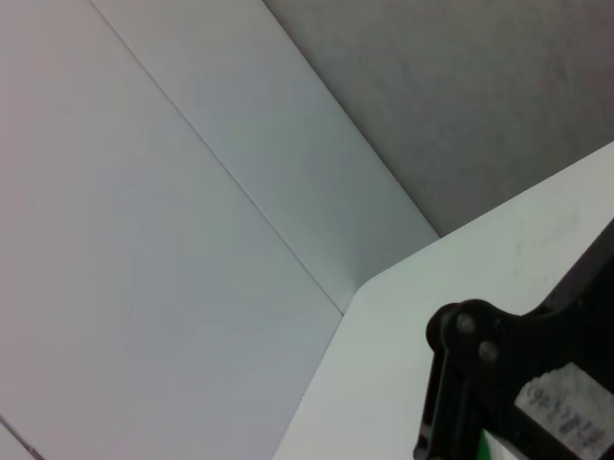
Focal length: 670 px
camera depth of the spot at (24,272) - 17.3 inches
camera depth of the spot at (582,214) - 20.8 inches
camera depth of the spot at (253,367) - 22.3 inches
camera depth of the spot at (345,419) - 19.9 inches
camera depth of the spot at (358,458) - 17.5 inches
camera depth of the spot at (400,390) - 19.1 inches
